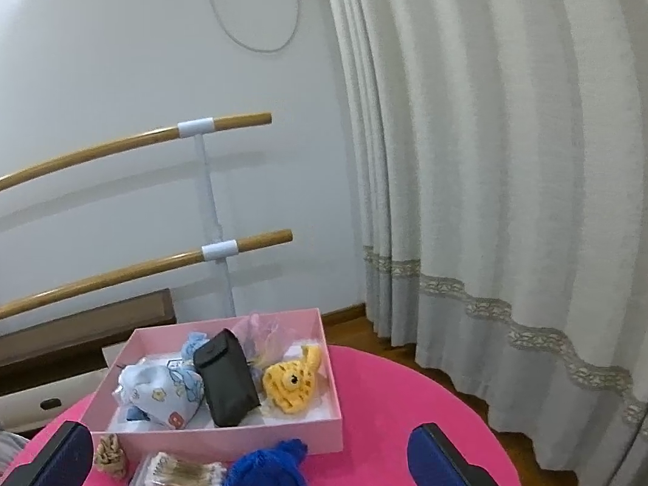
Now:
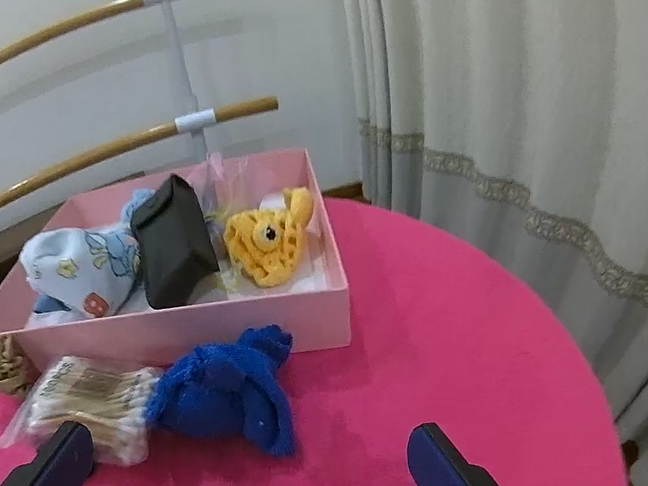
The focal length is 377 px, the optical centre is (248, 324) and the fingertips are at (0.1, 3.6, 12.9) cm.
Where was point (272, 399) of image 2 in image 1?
[297, 480]
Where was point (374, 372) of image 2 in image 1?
[358, 468]
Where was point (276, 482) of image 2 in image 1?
out of view
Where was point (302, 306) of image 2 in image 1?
[313, 427]
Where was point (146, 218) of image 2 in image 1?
[206, 361]
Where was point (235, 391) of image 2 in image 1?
[276, 475]
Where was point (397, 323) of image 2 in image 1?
[373, 439]
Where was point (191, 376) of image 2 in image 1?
[257, 466]
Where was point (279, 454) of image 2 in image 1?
out of view
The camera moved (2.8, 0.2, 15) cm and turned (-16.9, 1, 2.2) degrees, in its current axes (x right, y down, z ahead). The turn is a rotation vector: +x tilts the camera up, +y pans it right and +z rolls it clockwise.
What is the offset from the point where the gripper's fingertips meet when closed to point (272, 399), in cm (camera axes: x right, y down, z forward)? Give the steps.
Same point in image 1: (297, 480)
Lens distortion: too large to triangulate
Depth by eye ≈ 18.1 cm
Right of the camera = (x - centre x) · depth / focal length = (272 - 248) · 18.1 / 377 = 1.2 cm
Down from the camera = (y - centre y) · depth / focal length = (399 - 324) · 18.1 / 377 = 3.6 cm
Offset = (right, down, depth) - fingertips = (1.2, 3.6, 18.1) - (0.1, 3.6, 12.9) = (1.1, 0.0, 5.2) cm
Would closing now pinch that exact spot? no
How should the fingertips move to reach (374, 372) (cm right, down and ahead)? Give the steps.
Same point in image 1: (358, 468)
Lens distortion: too large to triangulate
Depth by eye ≈ 21.7 cm
Right of the camera ≈ 7.6 cm
Down from the camera ≈ 2.9 cm
Offset = (right, down, depth) - fingertips = (7.6, 2.9, 21.7) - (0.1, 3.6, 12.9) = (7.5, -0.7, 8.8) cm
Would closing now pinch that exact spot? no
